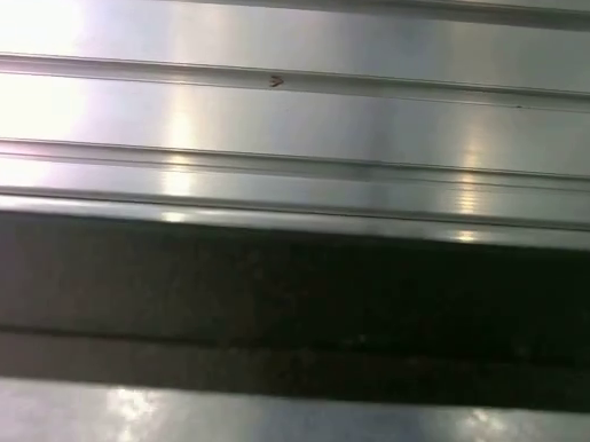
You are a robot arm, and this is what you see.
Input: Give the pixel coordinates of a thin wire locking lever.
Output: Not found.
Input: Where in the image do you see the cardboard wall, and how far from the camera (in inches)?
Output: Not visible.
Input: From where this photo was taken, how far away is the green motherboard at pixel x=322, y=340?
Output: No green motherboard in this image.
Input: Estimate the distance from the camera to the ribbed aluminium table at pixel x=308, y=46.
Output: Roughly 8.4 inches.
